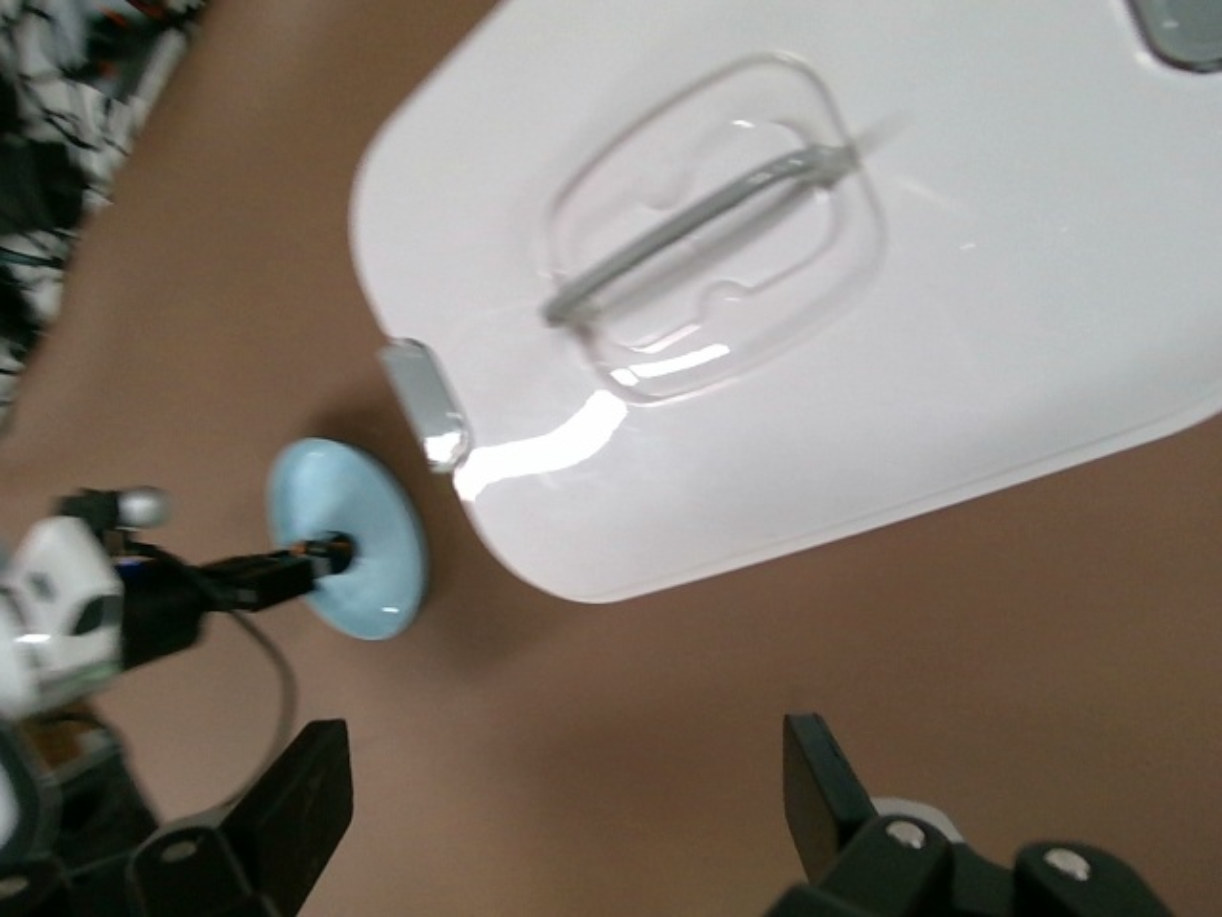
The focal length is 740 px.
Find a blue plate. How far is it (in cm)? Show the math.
Pixel: (325, 488)
Edge pixels: (298, 442), (401, 629)
Size in the image = sqrt((401 - 298)^2 + (629 - 442)^2) = 213 px
Real size: about 18.4 cm
Distance from the camera = focal length * real size / size in the image = 740 * 18.4 / 213 = 63.9 cm
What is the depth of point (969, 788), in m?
0.428
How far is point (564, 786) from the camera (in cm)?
60.2
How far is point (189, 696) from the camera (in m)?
0.914
